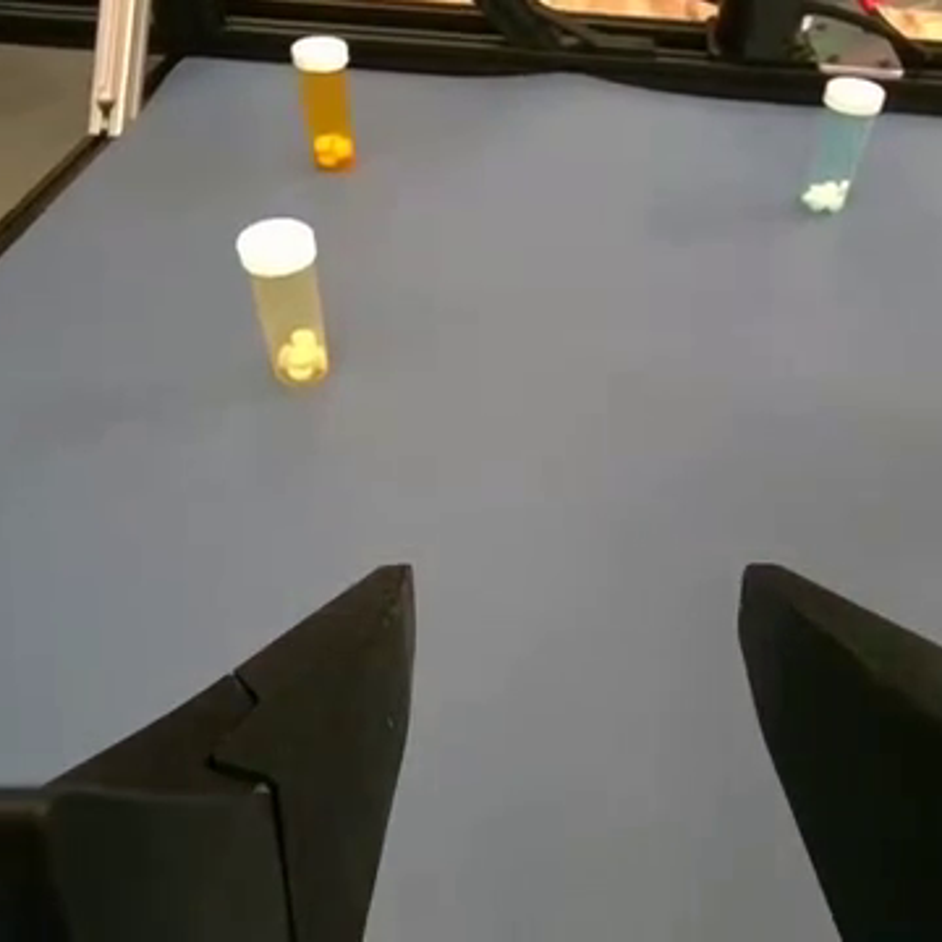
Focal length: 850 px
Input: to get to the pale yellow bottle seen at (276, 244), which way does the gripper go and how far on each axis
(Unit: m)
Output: The pale yellow bottle seen at (276, 244) is 0.097 metres left, 0.023 metres up and 0.214 metres forward.
